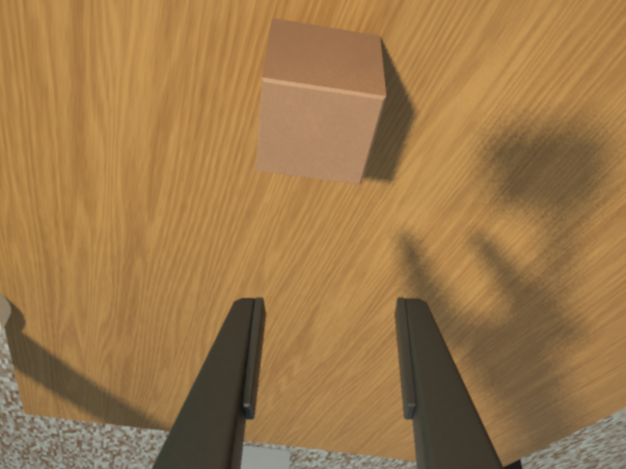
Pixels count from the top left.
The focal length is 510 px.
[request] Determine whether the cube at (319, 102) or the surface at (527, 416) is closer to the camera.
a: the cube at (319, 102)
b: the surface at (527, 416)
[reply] a
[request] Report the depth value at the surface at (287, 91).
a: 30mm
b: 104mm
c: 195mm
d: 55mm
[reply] c
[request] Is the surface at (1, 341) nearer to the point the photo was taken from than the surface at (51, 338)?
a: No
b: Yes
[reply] a
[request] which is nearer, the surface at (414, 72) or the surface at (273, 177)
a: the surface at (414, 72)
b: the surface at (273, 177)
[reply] a
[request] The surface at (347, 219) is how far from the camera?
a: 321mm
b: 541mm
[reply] a
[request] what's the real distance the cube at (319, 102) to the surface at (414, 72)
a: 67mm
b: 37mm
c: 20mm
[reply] a
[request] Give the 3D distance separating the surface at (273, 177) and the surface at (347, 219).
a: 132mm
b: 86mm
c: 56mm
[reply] c
